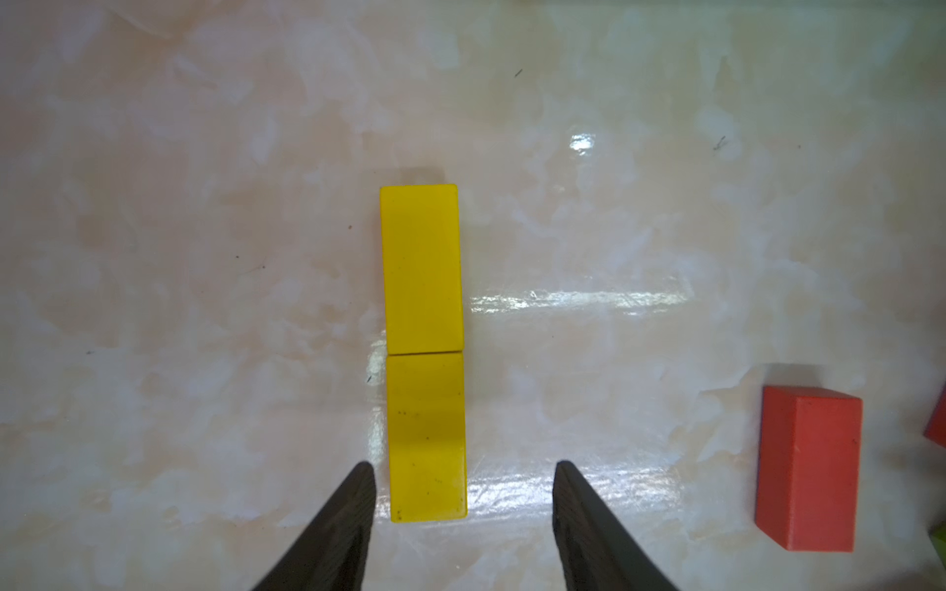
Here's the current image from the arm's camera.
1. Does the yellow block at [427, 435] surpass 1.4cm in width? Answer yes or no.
Yes.
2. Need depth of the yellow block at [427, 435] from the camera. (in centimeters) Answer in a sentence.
The estimated depth of the yellow block at [427, 435] from the camera is 12.7cm.
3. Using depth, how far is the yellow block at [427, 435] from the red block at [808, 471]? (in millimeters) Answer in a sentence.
The red block at [808, 471] lies at a distance from the yellow block at [427, 435] of about 154mm.
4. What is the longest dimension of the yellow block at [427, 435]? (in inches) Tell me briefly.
Physically, the yellow block at [427, 435] is about 2.4in in length.
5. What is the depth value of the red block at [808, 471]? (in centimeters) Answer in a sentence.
Looking through the camera, the red block at [808, 471] is about 13.3cm away.
